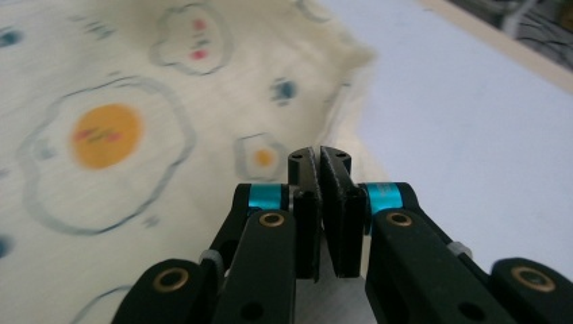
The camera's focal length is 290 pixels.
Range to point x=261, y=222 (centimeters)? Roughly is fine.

Around 7 centimeters.

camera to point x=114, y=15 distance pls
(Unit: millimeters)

Around 189 millimeters.

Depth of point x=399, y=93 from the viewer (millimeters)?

Around 206 millimeters.

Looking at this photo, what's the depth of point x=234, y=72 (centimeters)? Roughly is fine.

Around 19 centimeters.

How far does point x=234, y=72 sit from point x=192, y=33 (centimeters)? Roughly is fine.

Around 4 centimeters.

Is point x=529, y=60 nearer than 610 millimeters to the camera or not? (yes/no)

Yes.

